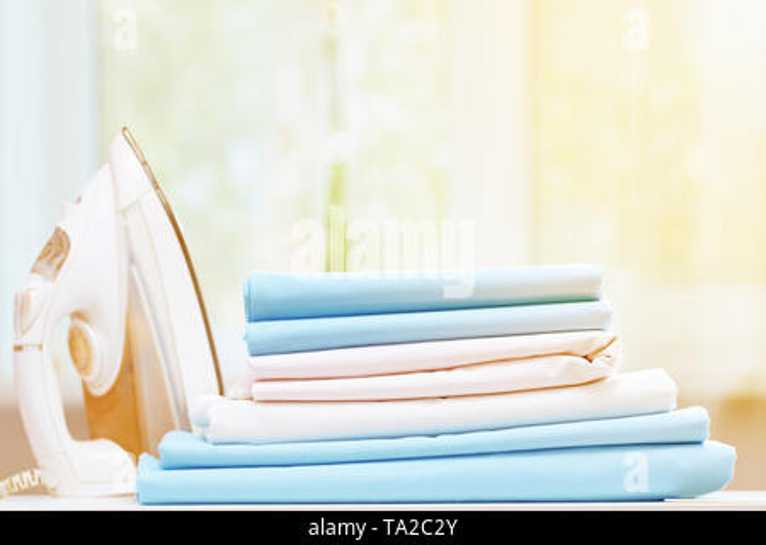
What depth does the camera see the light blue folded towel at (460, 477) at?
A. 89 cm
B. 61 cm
A
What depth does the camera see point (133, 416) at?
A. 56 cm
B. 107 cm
B
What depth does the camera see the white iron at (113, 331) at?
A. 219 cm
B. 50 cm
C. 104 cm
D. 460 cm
C
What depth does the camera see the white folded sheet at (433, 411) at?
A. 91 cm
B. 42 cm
A
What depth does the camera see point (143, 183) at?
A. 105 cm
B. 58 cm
A
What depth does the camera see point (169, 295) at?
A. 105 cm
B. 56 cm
A
